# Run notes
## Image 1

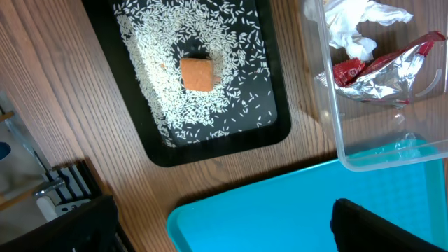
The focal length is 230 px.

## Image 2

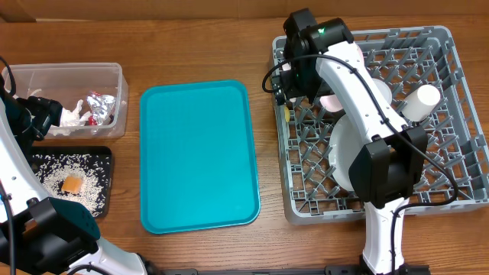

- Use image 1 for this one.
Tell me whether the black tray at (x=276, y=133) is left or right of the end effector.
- Right, judging by the image.
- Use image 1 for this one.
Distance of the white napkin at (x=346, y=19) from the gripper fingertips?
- roughly 22.5 cm
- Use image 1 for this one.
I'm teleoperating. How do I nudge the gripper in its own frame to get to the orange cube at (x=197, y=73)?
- Move the gripper 3.1 cm left, 1.1 cm up and 19.7 cm forward.
